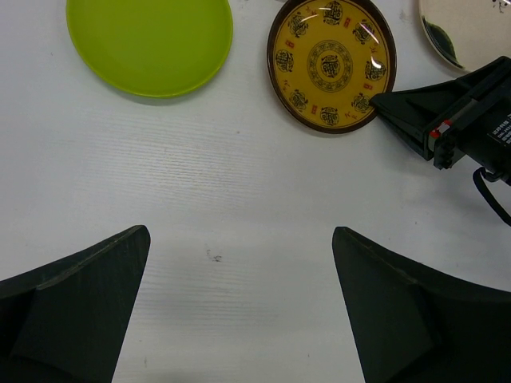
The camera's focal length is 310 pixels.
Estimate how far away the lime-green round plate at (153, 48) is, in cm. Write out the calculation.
Physical size ≈ 14.0 cm
Edge pixels: (76, 48), (229, 48)
Size in pixels = 229 - 76 = 153 px
Depth = focal length * physical size / size in pixels = 310 * 14.0 / 153 = 28.4 cm
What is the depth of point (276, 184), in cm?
32.8
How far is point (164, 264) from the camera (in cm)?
30.3
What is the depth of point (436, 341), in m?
0.066
